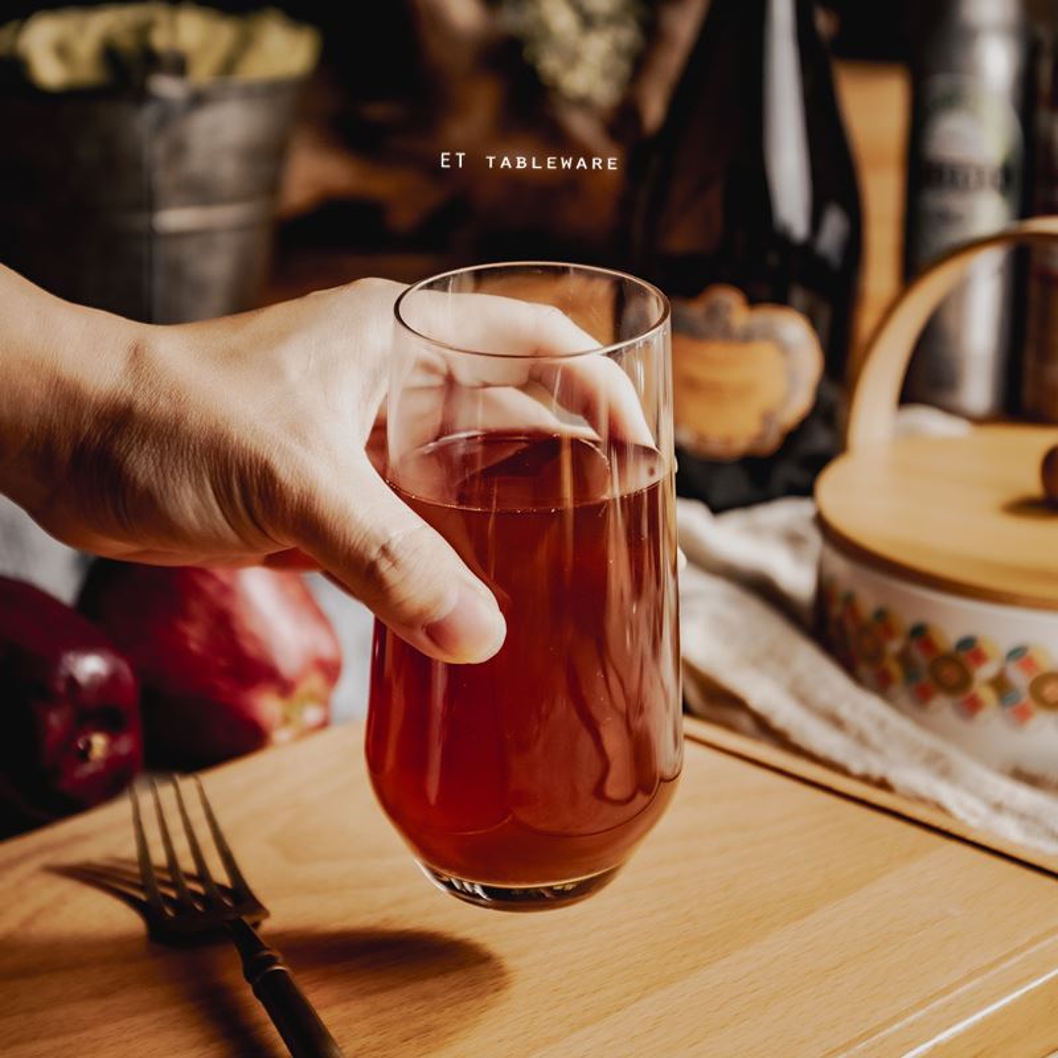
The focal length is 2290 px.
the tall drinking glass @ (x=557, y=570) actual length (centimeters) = 13
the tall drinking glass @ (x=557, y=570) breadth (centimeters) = 6
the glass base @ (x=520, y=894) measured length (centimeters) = 4
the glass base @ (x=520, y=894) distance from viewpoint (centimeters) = 50
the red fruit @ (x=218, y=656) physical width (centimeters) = 6
